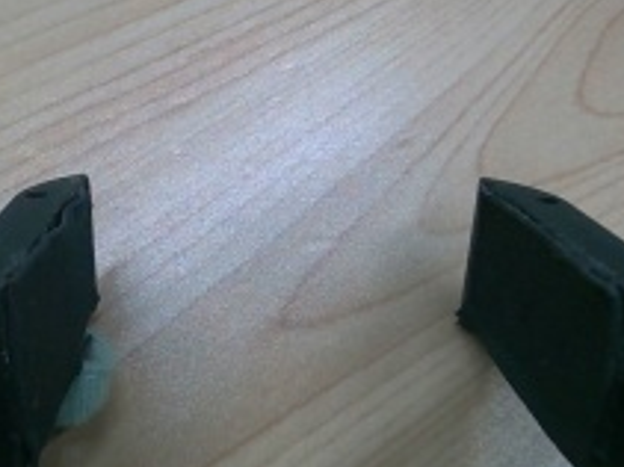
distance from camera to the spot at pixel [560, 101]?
134 millimetres

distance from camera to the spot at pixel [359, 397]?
103 millimetres

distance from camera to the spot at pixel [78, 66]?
124 millimetres

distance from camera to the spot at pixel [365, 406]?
102 millimetres

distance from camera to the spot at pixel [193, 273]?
108 millimetres

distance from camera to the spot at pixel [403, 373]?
105 millimetres

